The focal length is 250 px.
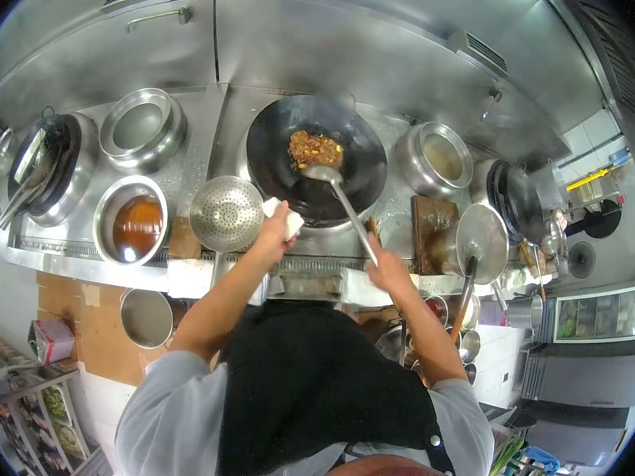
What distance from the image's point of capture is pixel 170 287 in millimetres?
660

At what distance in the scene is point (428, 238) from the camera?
0.962 metres

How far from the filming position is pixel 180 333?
1.294ft

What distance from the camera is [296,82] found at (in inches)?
36.06

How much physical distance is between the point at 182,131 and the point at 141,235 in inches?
18.06

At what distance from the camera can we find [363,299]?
31.06 inches

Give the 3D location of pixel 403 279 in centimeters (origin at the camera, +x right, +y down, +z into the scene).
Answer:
(18.6, 8.8, 50.1)

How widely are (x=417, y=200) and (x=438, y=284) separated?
1.208 ft

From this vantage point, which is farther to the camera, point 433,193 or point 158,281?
point 433,193

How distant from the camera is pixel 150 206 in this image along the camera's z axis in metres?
0.774

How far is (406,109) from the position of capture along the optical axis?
3.452ft

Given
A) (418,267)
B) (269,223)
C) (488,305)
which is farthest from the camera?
(488,305)

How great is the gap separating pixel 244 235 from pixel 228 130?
0.481 meters

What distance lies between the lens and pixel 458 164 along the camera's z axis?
1032 millimetres

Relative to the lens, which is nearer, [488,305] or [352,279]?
[352,279]

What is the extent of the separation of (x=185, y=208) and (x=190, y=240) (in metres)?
0.107

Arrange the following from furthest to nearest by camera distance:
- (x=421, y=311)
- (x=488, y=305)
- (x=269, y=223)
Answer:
(x=488, y=305)
(x=269, y=223)
(x=421, y=311)

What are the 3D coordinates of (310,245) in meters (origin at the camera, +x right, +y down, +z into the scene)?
(-0.024, 0.026, 0.898)

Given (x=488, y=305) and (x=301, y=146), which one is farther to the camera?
(x=488, y=305)

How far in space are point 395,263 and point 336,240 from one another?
490mm

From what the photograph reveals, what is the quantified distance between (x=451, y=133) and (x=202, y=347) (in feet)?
4.185

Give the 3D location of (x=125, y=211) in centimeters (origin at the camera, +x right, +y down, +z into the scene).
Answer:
(-69.5, -9.9, 68.4)

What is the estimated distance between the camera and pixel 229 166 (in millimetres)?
874
